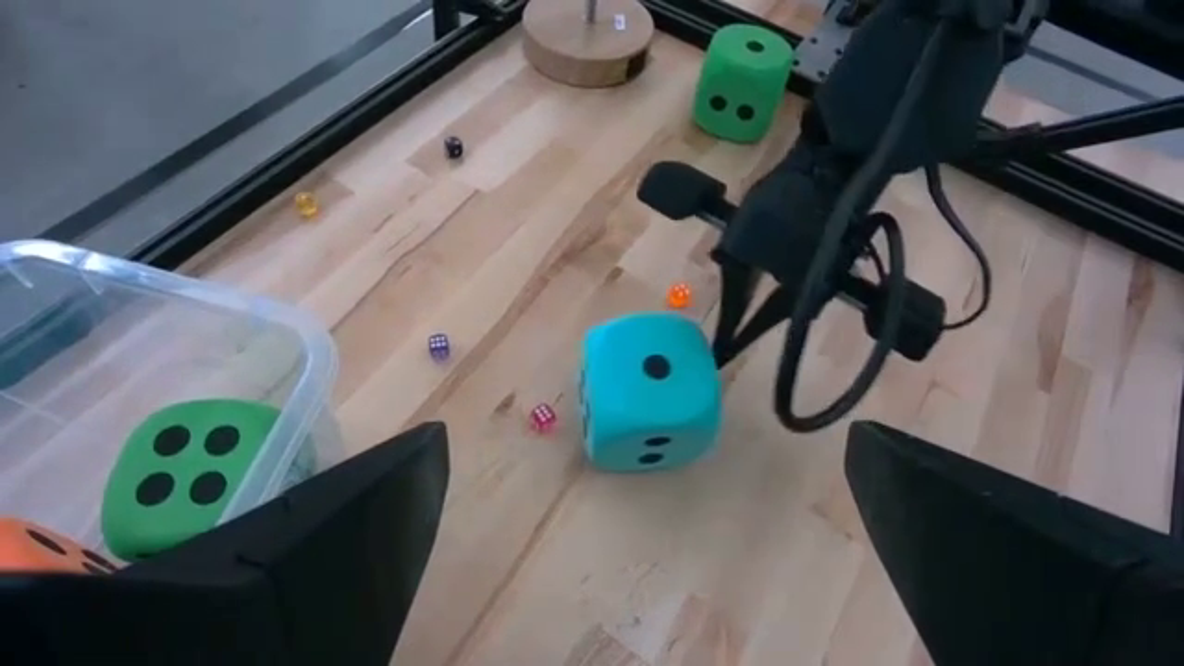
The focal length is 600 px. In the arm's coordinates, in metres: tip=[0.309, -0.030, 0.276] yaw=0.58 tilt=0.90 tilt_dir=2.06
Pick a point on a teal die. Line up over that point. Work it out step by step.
Teal die: pixel (652, 391)
Where the gripper would land: (564, 621)
Gap right in the picture ≈ 0.045 m
Gap up in the picture ≈ 0.116 m
Picture right, in the arm's axes = (cos(yaw), sin(yaw)) = (cos(0.58), sin(0.58)) = (0.836, 0.548)
Picture up, in the arm's axes = (-sin(yaw), cos(yaw)) = (-0.548, 0.836)
Move = gap right × picture right + gap up × picture up = 0.045 × (0.836, 0.548) + 0.116 × (-0.548, 0.836) = (-0.026, 0.122) m
Target = tip + move = (0.309, -0.030) + (-0.026, 0.122) = (0.283, 0.092) m
Length of the move = √((-0.026)² + 0.122²) = 0.125 m
Already lined up (within 0.02 m)? 0.125 ≥ 0.02, so no
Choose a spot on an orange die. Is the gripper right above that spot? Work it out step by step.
Orange die: pixel (34, 548)
Where the gripper would land: (564, 621)
Gap right in the picture ≈ -0.200 m
Gap up in the picture ≈ 0.007 m
Picture right, in the arm's axes = (cos(yaw), sin(yaw)) = (cos(0.58), sin(0.58)) = (0.836, 0.548)
Picture up, in the arm's axes = (-sin(yaw), cos(yaw)) = (-0.548, 0.836)
Move = gap right × picture right + gap up × picture up = -0.200 × (0.836, 0.548) + 0.007 × (-0.548, 0.836) = (-0.171, -0.104) m
Target = tip + move = (0.309, -0.030) + (-0.171, -0.104) = (0.138, -0.134) m
Length of the move = √((-0.171)² + (-0.104)²) = 0.200 m
Lined up (within 0.02 m)? 0.200 ≥ 0.02, so no
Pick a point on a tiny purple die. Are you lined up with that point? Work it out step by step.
Tiny purple die: pixel (437, 341)
Where the gripper would land: (564, 621)
Gap right in the picture ≈ -0.097 m
Gap up in the picture ≈ 0.184 m
Picture right, in the arm's axes = (cos(yaw), sin(yaw)) = (cos(0.58), sin(0.58)) = (0.836, 0.548)
Picture up, in the arm's axes = (-sin(yaw), cos(yaw)) = (-0.548, 0.836)
Move = gap right × picture right + gap up × picture up = -0.097 × (0.836, 0.548) + 0.184 × (-0.548, 0.836) = (-0.182, 0.101) m
Target = tip + move = (0.309, -0.030) + (-0.182, 0.101) = (0.127, 0.071) m
Length of the move = √((-0.182)² + 0.101²) = 0.208 m
Lined up (within 0.02 m)? 0.208 ≥ 0.02, so no
